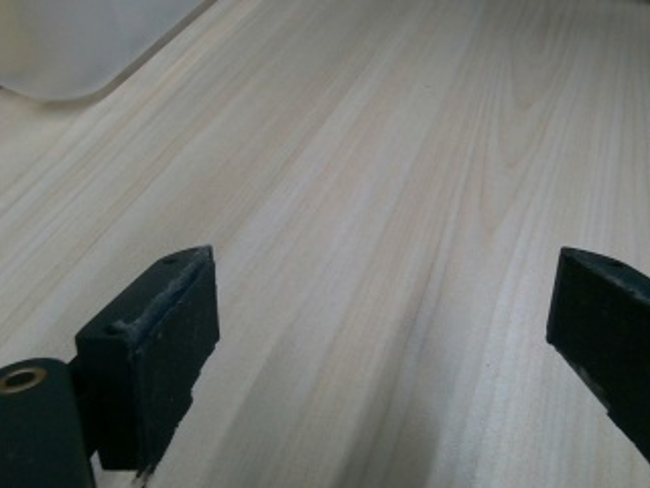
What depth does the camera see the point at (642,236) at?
~17.5 cm.

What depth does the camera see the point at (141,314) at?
~6.9 cm.

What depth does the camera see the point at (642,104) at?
~22.5 cm.

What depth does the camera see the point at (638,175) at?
~19.5 cm.

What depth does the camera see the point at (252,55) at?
~20.5 cm.

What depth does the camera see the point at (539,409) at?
~13.2 cm.

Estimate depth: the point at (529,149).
~19.5 cm.

